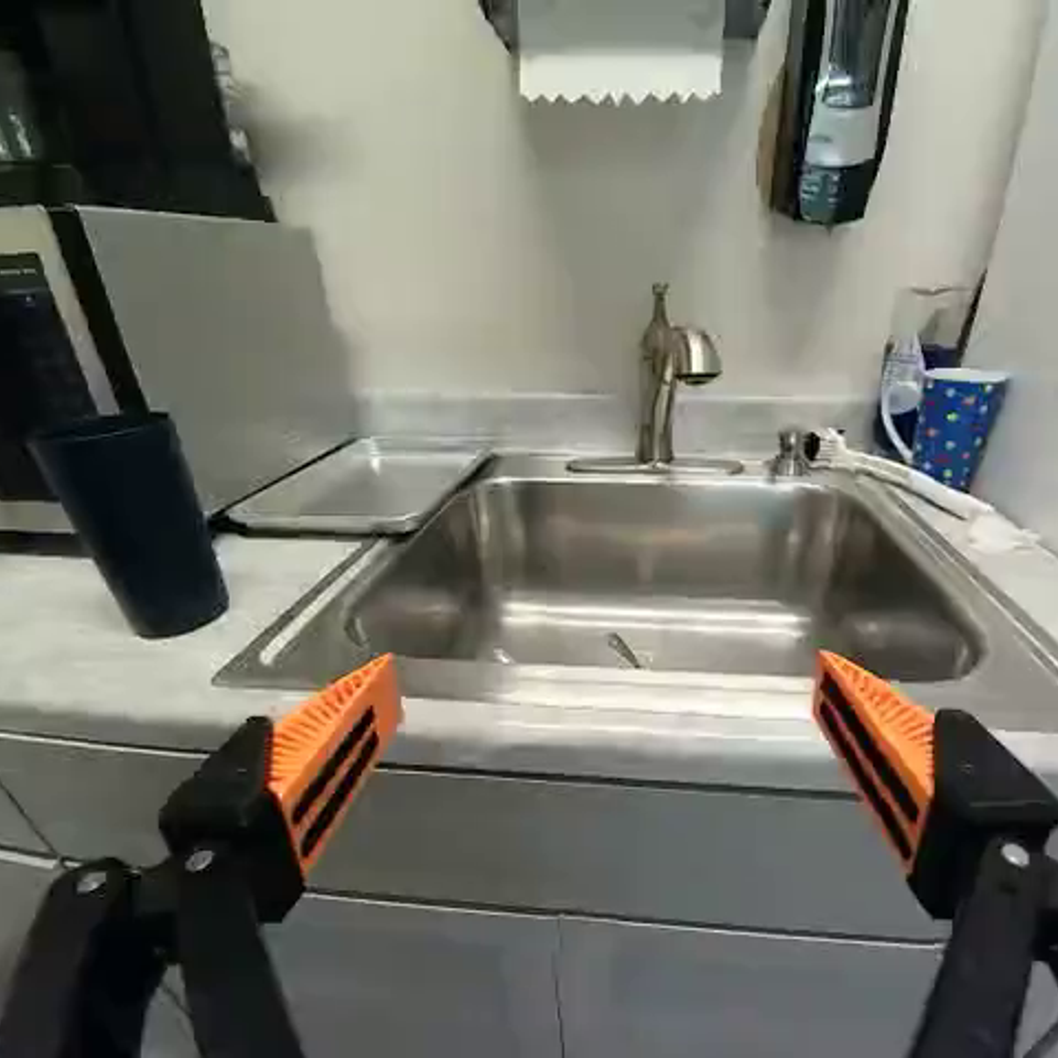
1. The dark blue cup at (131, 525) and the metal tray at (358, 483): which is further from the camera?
metal tray
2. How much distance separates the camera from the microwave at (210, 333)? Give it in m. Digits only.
0.550
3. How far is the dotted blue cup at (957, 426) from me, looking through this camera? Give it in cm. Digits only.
63.6
